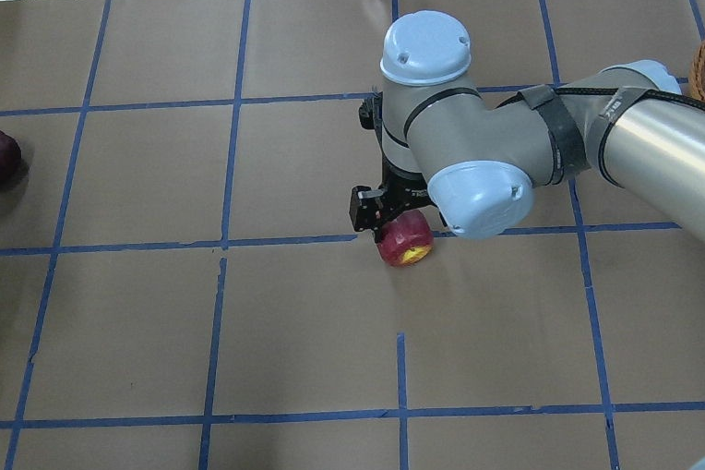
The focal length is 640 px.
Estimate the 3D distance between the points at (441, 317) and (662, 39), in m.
0.566
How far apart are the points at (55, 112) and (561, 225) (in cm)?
78.3
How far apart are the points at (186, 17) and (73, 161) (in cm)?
31.0
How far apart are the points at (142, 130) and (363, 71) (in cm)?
35.0
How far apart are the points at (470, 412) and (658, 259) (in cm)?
32.5
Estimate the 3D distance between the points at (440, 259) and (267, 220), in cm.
25.0
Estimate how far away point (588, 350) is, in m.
0.805
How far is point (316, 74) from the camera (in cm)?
100.4
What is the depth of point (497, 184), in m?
0.497
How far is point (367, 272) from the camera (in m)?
0.862
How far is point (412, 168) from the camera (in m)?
0.653
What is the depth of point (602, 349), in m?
0.806
